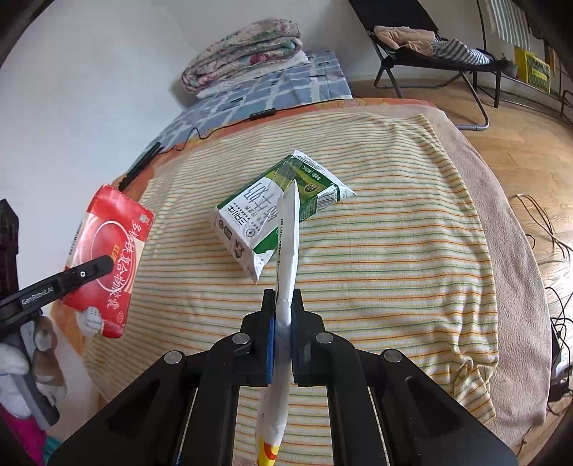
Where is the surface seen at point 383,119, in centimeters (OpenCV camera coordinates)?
(16.3, -19.1, 29.2)

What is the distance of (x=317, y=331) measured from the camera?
82 millimetres

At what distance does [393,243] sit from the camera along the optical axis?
0.188 metres

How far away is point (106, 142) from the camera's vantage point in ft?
2.244

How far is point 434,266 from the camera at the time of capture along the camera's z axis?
161 millimetres

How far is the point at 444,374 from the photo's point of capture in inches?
4.29

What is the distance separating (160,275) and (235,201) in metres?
0.148

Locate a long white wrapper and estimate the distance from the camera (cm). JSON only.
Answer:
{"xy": [288, 250], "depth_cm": 11.1}

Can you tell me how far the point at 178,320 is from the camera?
21.2cm

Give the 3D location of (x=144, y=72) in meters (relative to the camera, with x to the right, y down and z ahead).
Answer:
(-0.783, -0.943, 0.795)

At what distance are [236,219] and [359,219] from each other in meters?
0.123

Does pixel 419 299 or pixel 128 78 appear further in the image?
pixel 128 78

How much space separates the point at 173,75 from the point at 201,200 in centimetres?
135.9

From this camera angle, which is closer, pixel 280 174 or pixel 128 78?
pixel 280 174

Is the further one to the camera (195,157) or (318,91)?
(318,91)

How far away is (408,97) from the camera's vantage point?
3.135 ft

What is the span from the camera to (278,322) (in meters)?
0.094

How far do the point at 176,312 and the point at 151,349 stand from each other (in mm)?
61
